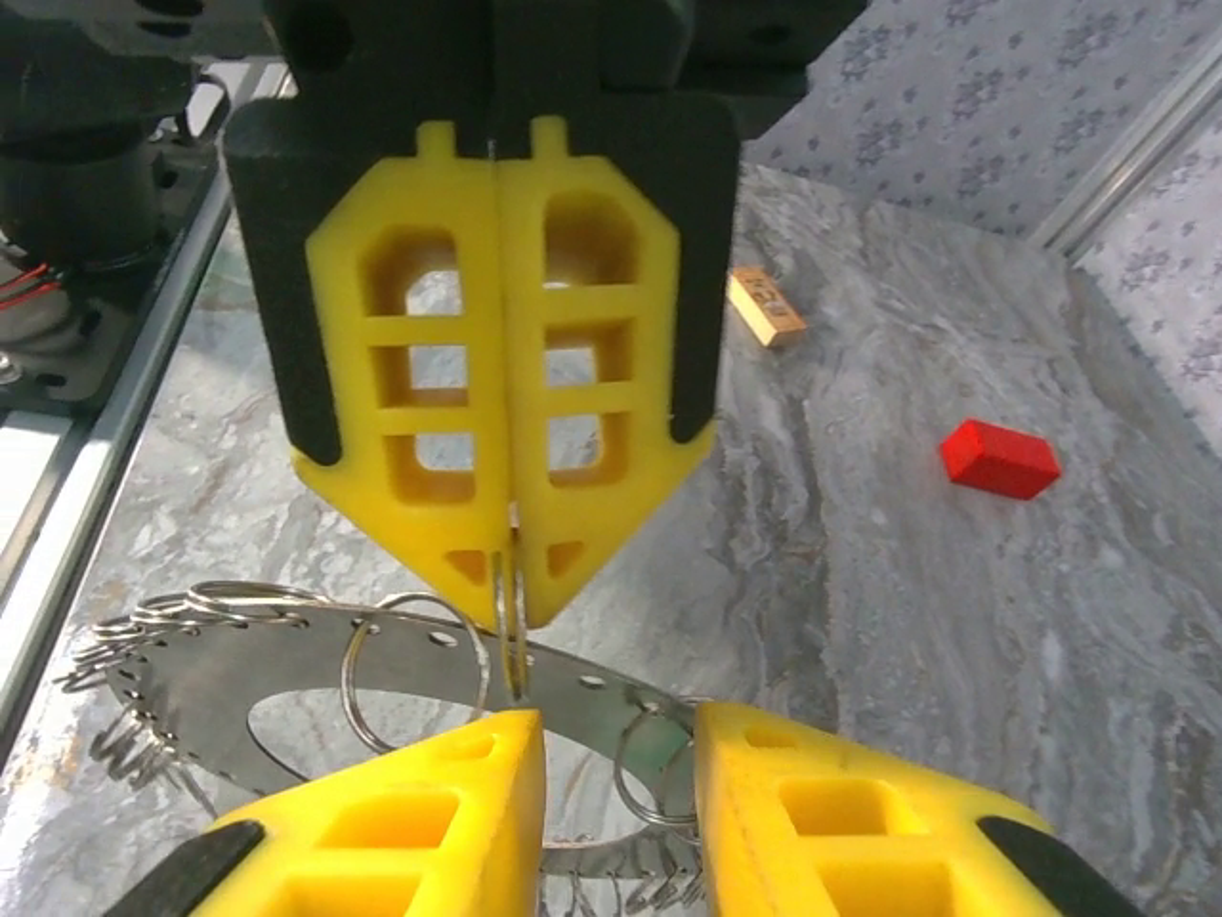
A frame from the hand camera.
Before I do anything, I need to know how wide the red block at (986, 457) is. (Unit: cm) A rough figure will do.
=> Something like 4 centimetres.
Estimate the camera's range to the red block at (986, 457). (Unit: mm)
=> 438 millimetres from the camera.
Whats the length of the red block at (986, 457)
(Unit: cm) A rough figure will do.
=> Approximately 7 centimetres.
